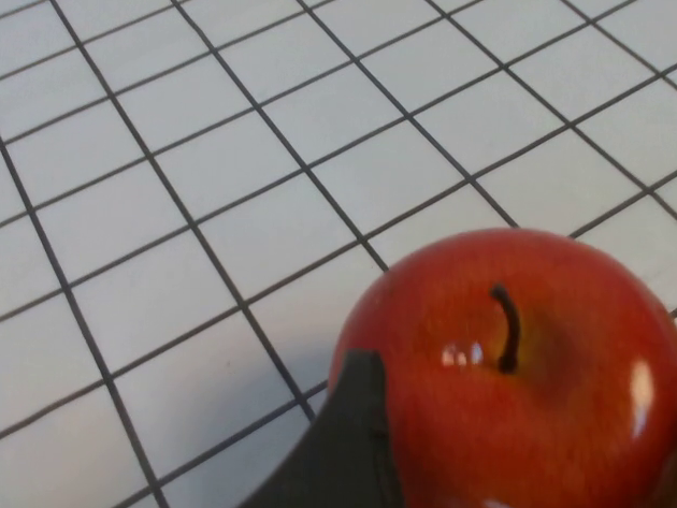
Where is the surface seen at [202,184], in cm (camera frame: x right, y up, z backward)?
(-5.5, 2.8, -26.5)

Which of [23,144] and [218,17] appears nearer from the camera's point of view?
[23,144]

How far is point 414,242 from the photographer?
0.247 meters

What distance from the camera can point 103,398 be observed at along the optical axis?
0.690 feet

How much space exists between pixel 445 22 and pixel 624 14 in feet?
0.276

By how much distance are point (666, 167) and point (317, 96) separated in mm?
147

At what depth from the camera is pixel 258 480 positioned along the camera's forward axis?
0.194m

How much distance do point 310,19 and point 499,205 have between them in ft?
0.467

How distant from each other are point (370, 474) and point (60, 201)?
0.220 m

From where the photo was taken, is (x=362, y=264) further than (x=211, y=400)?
Yes

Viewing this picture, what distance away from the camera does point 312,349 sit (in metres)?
0.217

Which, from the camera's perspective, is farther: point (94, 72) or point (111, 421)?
point (94, 72)

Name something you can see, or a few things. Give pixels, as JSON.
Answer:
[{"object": "glossy red apple", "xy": [521, 362]}]

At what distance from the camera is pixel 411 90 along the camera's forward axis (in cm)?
29.3

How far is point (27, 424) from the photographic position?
0.677 ft

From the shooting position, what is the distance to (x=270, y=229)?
24.9cm

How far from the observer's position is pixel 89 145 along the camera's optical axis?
0.276 meters

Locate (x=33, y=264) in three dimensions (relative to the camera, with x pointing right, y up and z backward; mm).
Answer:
(-112, -4, -242)
